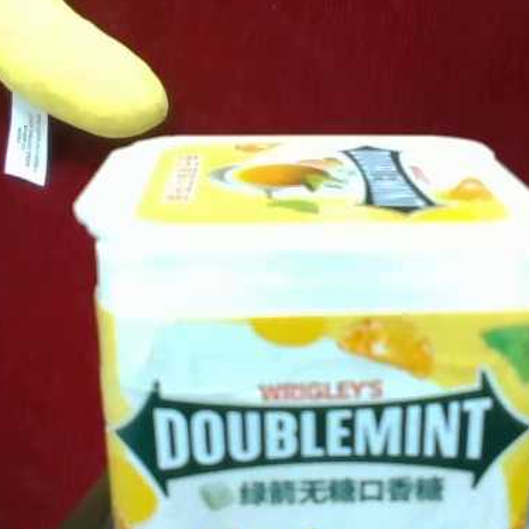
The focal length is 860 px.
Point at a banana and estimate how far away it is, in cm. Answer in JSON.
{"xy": [41, 48], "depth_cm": 37.4}
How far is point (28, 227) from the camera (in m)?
0.41
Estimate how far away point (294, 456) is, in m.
0.07
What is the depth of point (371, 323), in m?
0.07
